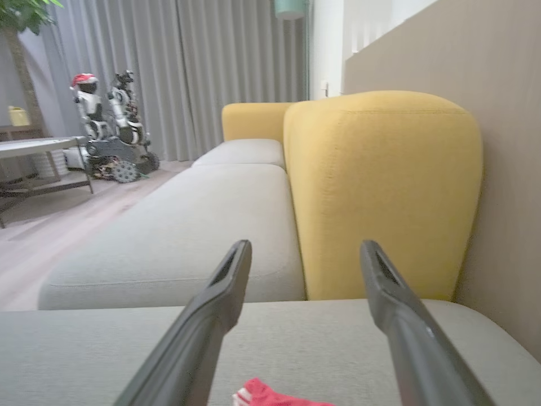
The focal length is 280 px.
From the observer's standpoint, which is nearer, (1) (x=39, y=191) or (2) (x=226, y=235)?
(2) (x=226, y=235)

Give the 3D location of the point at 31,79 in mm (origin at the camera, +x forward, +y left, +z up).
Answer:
(3073, 2396, 1234)

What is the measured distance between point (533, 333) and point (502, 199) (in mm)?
214

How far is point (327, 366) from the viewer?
0.989 feet

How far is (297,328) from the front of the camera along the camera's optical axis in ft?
1.210

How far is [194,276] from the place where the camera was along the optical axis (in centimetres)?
57.6

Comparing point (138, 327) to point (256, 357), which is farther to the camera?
point (138, 327)

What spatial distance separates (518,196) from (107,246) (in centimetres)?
82.9

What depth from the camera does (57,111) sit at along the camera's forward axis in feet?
11.515

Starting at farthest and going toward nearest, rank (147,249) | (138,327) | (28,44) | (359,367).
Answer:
(28,44), (147,249), (138,327), (359,367)

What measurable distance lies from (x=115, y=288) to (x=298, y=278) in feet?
1.222

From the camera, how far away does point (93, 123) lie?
3239 mm

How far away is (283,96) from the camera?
11.263ft

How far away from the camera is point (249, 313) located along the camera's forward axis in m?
0.411

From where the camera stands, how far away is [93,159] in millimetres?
2874

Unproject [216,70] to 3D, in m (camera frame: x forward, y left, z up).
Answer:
(3.386, 0.600, 1.504)

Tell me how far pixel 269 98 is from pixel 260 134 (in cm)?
94.8

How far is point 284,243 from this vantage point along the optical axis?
693 millimetres

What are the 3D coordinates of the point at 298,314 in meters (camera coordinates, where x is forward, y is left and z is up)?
(0.404, -0.043, -0.167)

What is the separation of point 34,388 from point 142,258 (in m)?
0.335

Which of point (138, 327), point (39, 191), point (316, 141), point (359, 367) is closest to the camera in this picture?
point (359, 367)

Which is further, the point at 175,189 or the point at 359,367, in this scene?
the point at 175,189

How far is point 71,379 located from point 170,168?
3.139 meters
